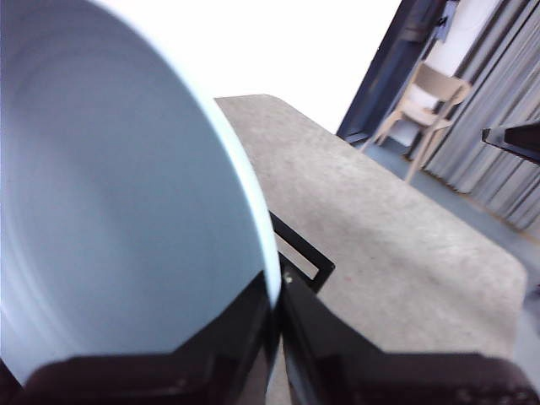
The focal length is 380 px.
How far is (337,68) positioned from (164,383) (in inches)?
54.61

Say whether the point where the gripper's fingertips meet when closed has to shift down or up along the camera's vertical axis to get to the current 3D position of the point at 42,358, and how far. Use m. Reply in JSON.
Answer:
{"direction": "down", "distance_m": 0.052}

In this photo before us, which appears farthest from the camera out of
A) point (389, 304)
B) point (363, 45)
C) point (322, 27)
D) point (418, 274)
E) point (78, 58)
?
point (363, 45)

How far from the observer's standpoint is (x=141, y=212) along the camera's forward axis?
0.528 feet

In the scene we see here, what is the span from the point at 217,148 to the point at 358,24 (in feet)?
4.303

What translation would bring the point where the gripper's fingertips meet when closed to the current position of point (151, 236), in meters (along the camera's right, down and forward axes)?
(-0.053, -0.013, 0.030)

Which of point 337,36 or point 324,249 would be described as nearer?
point 324,249

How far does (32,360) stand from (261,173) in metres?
0.561

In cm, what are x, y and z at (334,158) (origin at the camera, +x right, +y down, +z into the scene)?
(13.8, -10.7, 91.0)

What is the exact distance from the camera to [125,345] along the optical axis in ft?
0.608

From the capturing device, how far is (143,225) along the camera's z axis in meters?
0.163

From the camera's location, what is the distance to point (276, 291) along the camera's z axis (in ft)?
0.373

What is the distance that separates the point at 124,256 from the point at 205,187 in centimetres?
6.4

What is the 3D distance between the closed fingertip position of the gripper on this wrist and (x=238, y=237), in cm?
2.0

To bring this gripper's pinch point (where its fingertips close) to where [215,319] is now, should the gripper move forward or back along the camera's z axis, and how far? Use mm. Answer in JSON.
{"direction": "back", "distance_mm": 39}

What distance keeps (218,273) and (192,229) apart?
0.020m

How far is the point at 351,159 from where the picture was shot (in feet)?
3.093

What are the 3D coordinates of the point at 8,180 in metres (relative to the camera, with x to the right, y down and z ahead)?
(-0.127, -0.010, 0.182)

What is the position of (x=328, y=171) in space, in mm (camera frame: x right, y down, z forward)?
(115, -69, 845)

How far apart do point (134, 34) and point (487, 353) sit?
24.79 inches

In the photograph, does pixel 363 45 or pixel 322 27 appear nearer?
pixel 322 27

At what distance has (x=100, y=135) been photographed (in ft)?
0.509

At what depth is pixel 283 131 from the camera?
0.922 m

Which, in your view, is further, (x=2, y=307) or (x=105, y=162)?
(x=2, y=307)

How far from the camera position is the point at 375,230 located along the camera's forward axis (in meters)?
0.720

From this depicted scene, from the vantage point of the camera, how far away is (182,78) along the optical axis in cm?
10.9

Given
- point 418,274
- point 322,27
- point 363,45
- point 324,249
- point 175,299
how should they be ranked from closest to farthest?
point 175,299 → point 324,249 → point 418,274 → point 322,27 → point 363,45
